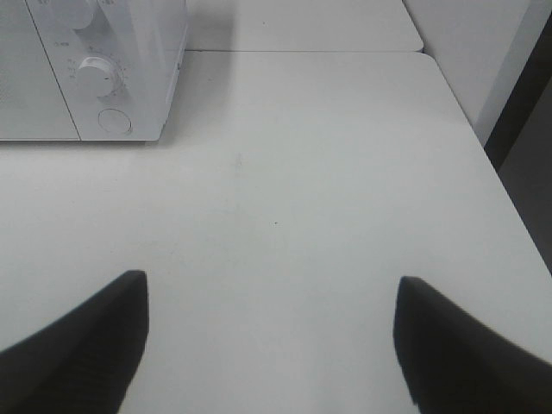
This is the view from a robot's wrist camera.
Lining the jaws up with the round white plastic timer knob near (75,15) requires a translation of 7 inches left and 3 inches up.
From the hand's current position, the microwave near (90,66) is to the left.
Counting only the direction the gripper points, the round white plastic timer knob near (75,15) is ahead of the jaw tips by 12 inches.
